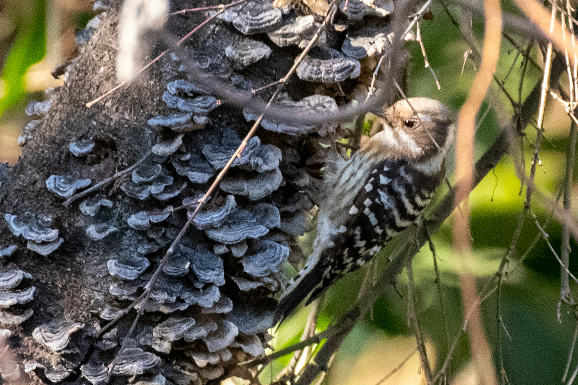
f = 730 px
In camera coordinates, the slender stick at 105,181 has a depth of 316 millimetres.
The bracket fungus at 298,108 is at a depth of 333 millimetres.
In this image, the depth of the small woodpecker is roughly 406 millimetres.
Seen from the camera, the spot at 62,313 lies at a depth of 318 millimetres.
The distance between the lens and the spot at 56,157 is 326 millimetres.
